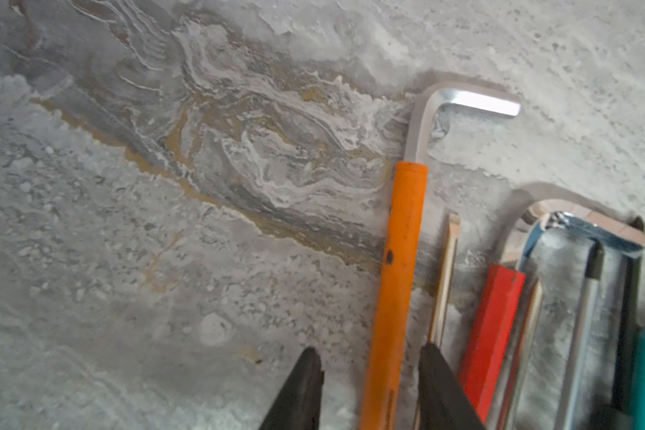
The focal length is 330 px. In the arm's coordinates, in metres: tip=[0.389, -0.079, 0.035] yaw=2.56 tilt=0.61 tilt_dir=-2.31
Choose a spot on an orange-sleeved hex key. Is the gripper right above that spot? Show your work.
Orange-sleeved hex key: at (397, 280)
Spot straight below the gripper: (358, 340)
Error right in the picture ≈ 0.012 m
Error up in the picture ≈ 0.020 m
Picture right, in the arm's axes = (cos(yaw), sin(yaw)) = (cos(2.56), sin(2.56)) = (-0.836, 0.549)
Picture up, in the arm's axes = (-sin(yaw), cos(yaw)) = (-0.549, -0.836)
Move = error right · picture right + error up · picture up = 0.012 · (-0.836, 0.549) + 0.020 · (-0.549, -0.836) = (-0.021, -0.010) m
Goal = tip + move = (0.389, -0.079) + (-0.021, -0.010) = (0.368, -0.089) m
Length of the move = √((-0.021)² + (-0.010)²) = 0.023 m
Lined up (within 0.02 m)? 0.023 ≥ 0.02, so no
